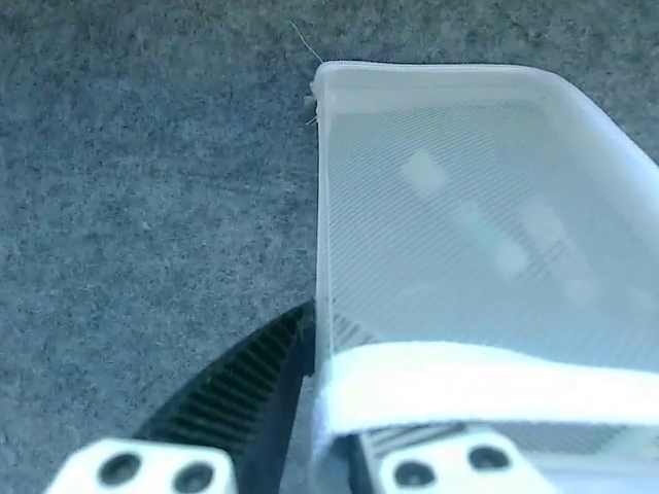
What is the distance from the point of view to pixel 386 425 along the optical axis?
0.274ft

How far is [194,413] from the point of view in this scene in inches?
3.52

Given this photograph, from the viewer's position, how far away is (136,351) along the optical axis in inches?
11.18

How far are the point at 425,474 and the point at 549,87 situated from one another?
24.7cm

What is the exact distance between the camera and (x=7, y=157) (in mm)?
286

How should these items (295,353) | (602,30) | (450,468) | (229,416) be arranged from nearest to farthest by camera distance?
(450,468) → (229,416) → (295,353) → (602,30)

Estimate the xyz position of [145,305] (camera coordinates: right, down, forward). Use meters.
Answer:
(-0.112, 0.036, 0.283)

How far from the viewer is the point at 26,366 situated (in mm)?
289

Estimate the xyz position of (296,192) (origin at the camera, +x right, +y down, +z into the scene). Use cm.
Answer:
(-2.1, -3.1, 27.5)

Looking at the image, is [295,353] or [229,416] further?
[295,353]

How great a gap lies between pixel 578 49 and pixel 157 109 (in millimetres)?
245

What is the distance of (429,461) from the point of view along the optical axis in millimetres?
72

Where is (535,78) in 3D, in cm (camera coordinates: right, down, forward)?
(11.4, -9.2, 25.9)

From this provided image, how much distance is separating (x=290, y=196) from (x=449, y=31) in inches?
5.14

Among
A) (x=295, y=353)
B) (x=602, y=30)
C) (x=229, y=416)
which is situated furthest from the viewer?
(x=602, y=30)

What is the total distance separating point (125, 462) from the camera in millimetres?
75

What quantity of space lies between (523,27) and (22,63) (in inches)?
11.75

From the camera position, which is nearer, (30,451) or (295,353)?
(295,353)

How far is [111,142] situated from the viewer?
28.2 centimetres

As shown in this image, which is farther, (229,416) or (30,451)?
(30,451)

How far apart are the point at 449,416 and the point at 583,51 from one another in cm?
25.6

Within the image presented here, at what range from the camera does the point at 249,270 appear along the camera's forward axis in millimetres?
278

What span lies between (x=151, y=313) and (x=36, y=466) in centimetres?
12.3
